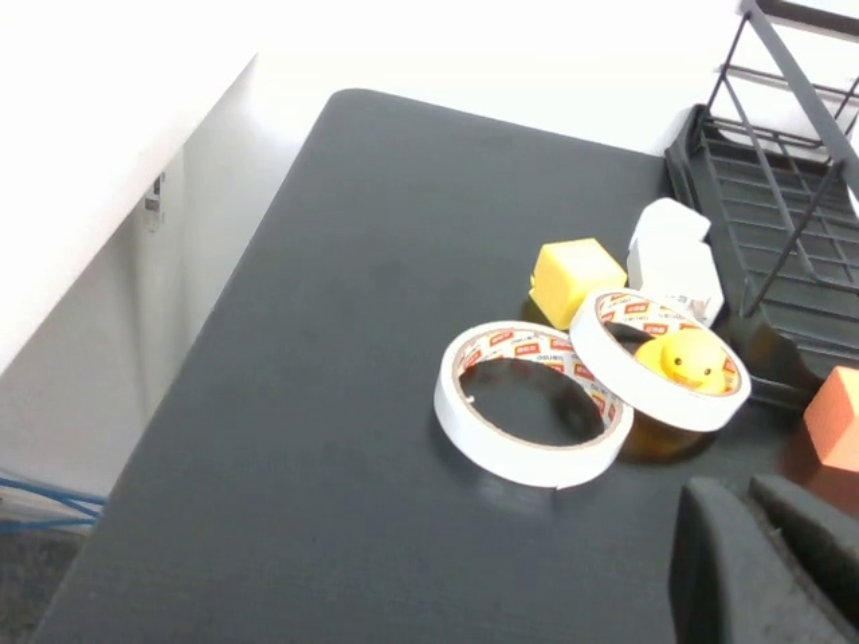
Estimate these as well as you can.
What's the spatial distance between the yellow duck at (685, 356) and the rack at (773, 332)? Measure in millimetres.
Around 63 millimeters, point to point.
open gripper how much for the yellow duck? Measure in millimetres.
That'd be about 36 millimeters.
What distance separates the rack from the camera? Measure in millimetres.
Roughly 424 millimeters.
